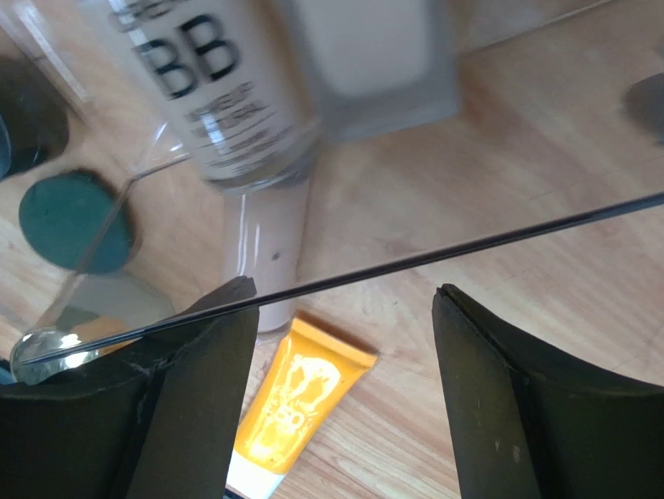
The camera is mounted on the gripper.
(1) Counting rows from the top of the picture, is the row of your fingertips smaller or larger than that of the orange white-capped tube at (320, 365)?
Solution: The row number is smaller for the fingertips.
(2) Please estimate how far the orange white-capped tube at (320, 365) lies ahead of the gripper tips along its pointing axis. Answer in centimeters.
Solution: 1.0 cm or so.
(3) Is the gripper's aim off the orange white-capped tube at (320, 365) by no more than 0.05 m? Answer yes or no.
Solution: No.
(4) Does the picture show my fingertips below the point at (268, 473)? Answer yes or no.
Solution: No.
